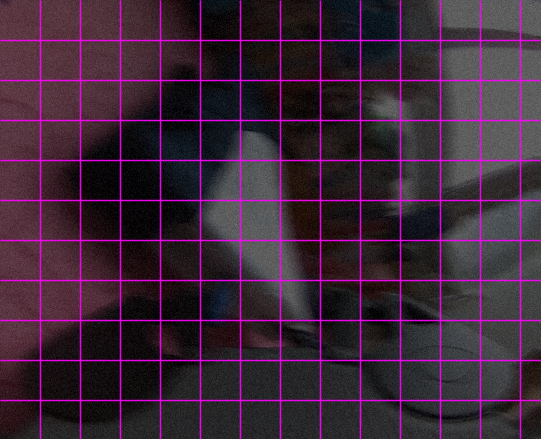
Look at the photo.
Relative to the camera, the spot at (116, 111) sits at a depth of 14 cm.
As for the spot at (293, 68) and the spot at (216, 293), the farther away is the spot at (293, 68).
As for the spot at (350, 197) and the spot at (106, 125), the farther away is the spot at (350, 197).
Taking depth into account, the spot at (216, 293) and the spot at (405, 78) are 70 cm apart.
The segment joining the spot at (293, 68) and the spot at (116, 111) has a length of 45 cm.
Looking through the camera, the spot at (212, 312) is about 9 cm away.
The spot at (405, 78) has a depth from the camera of 52 cm.
